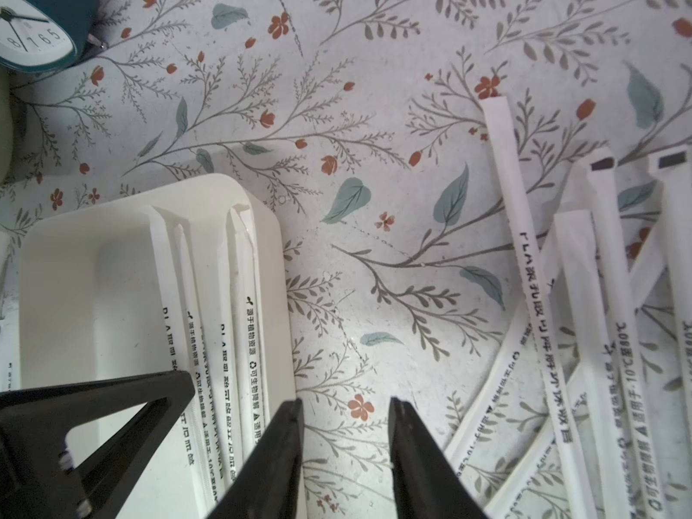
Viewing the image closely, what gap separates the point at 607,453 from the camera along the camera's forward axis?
0.14 metres

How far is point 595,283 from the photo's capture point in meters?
0.14

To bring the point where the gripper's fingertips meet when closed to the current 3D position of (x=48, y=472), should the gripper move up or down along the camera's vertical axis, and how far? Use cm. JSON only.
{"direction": "down", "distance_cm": 2.3}

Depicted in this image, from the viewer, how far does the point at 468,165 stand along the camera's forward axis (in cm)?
16.1

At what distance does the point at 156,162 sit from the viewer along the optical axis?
0.731 feet

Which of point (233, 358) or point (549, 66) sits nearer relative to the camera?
point (549, 66)

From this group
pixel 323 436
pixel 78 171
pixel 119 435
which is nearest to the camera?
pixel 119 435

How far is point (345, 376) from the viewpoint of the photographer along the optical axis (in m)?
0.17

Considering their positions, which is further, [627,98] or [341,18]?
[341,18]

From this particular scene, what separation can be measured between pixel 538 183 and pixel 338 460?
0.18 m

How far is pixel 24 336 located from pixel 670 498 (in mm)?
368

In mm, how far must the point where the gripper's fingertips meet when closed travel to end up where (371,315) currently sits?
80

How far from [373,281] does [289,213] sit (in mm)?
69

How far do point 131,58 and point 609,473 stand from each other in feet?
1.30

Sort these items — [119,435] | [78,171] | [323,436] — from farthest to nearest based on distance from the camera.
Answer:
1. [78,171]
2. [323,436]
3. [119,435]

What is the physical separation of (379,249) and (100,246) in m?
0.22

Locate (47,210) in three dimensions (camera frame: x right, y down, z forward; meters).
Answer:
(-0.266, -0.040, 0.256)

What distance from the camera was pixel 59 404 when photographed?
112 mm

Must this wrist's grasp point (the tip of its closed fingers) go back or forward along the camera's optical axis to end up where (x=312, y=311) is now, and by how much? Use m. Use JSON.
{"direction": "forward", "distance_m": 0.087}

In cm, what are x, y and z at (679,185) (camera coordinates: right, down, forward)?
(14.8, -3.0, 12.9)

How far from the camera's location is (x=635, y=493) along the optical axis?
13.7 cm

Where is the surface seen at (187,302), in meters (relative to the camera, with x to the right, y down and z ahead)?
(-0.109, 0.028, 0.200)

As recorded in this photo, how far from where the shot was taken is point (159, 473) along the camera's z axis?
20.5 cm

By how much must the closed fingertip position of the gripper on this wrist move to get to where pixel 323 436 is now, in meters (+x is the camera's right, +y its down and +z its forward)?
(-0.014, 0.050, 0.081)

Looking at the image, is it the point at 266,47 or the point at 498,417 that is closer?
the point at 498,417

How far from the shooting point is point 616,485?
0.13 metres

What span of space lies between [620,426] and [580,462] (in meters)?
0.02
